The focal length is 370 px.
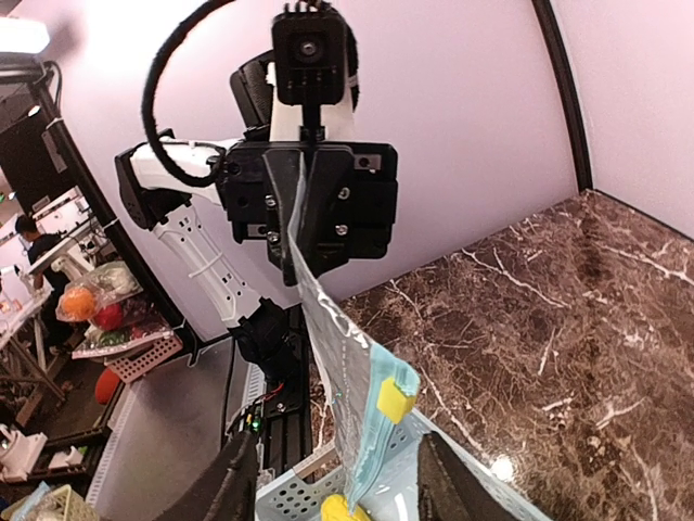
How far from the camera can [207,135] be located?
2.095 ft

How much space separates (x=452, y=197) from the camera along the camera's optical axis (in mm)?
741

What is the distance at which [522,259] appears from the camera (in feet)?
2.046

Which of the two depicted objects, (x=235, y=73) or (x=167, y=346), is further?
(x=167, y=346)

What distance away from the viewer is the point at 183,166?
368mm

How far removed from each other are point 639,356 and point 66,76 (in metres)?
1.060

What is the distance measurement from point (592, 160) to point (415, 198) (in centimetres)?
44.0

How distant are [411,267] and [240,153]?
64.2 centimetres

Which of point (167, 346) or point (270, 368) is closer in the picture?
point (270, 368)

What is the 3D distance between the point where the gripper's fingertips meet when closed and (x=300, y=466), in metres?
0.314

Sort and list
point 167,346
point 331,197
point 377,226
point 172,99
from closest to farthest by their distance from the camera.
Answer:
point 331,197 < point 377,226 < point 172,99 < point 167,346

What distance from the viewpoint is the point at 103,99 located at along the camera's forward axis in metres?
0.579

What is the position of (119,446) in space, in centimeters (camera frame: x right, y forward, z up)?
(-45.3, 62.1, -38.7)

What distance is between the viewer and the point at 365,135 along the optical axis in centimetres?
67.5

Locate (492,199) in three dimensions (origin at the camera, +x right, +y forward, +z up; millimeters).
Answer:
(338, 750, 135)

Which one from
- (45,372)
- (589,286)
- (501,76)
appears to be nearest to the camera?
(589,286)

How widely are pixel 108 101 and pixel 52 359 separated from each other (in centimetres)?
352.5

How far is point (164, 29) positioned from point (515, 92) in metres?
0.703

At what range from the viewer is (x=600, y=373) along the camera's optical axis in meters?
0.366

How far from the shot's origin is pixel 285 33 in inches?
6.03

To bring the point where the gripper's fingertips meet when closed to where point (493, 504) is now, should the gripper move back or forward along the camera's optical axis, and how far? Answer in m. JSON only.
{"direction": "back", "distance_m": 0.036}

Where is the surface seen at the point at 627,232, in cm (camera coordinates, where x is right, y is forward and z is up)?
(53.1, 53.5, 5.2)

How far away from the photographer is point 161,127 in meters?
0.621

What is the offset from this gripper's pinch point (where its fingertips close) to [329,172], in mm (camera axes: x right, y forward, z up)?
(-4, 84, 95)

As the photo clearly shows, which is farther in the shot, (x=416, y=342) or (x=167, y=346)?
(x=167, y=346)

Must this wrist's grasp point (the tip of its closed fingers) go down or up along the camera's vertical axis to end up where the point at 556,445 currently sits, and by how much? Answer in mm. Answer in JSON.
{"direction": "down", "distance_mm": 151}

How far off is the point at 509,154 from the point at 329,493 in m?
0.711
